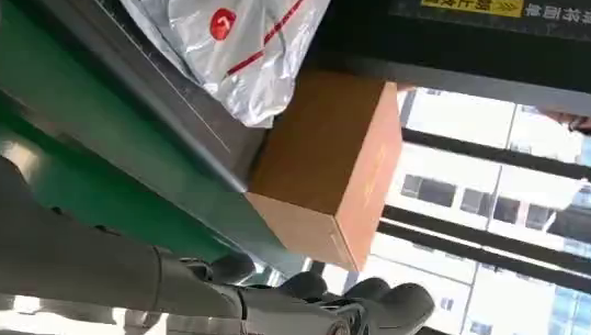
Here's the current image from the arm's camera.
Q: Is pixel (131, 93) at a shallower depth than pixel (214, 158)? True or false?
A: True
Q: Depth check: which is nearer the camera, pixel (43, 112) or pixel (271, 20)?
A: That would be pixel (43, 112).
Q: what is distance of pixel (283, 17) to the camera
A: Roughly 33.2 cm from the viewpoint.
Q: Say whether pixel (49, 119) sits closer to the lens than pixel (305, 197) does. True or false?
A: True
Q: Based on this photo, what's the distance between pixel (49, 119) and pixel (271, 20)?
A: Looks like 15.6 cm.
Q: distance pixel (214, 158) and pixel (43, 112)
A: Approximately 15.9 cm.
